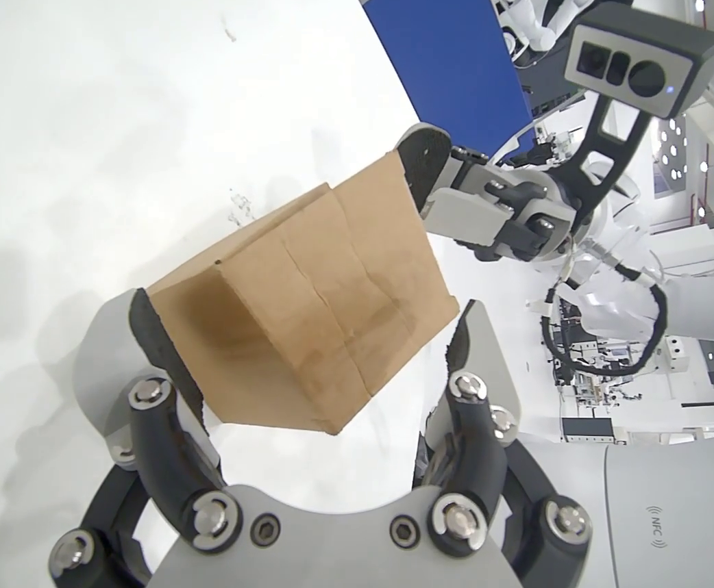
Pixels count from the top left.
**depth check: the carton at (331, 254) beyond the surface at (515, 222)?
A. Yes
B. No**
B

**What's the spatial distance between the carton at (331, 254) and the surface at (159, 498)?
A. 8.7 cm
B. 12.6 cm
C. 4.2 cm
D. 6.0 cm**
A

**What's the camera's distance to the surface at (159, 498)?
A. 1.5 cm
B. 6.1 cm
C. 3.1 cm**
B

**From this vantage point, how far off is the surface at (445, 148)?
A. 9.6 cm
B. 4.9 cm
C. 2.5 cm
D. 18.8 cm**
D

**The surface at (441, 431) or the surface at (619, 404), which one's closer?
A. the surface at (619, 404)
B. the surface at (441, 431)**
B

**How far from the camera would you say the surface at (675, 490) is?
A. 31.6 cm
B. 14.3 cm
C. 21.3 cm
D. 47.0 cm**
A

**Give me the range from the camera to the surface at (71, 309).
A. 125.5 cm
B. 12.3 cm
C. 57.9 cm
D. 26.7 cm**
B

